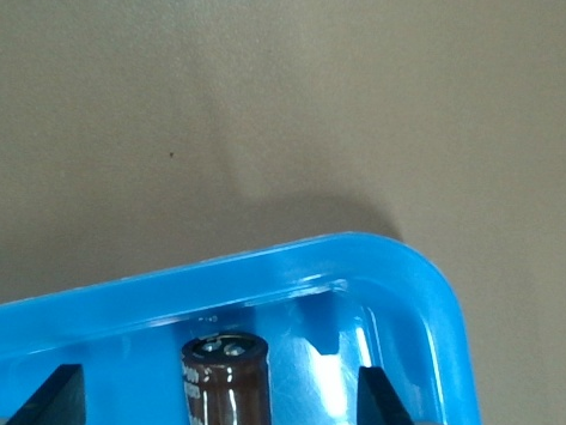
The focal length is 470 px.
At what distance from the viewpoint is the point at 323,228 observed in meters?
0.172

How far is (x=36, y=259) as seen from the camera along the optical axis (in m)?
0.163

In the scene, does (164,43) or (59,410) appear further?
(164,43)

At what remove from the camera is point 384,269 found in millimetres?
142

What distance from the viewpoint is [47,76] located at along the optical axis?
158mm

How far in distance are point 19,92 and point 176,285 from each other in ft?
0.299

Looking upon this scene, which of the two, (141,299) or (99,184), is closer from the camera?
(141,299)

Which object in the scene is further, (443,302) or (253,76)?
(253,76)

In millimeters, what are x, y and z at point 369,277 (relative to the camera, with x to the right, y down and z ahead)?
(26, 19, 142)

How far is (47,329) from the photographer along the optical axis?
5.27 inches

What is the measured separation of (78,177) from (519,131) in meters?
0.162

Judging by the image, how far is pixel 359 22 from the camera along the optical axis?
16.7 cm

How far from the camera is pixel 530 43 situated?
0.174 m

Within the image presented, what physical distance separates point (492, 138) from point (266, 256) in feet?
0.323

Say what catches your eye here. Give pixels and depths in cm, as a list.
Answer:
- dark brown capacitor (229, 422): 14.4 cm

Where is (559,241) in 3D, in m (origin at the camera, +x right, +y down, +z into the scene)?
(0.104, 0.011, 0.181)

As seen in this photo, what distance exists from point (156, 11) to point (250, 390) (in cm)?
13.2

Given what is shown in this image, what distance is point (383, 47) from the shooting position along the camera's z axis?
6.63 inches
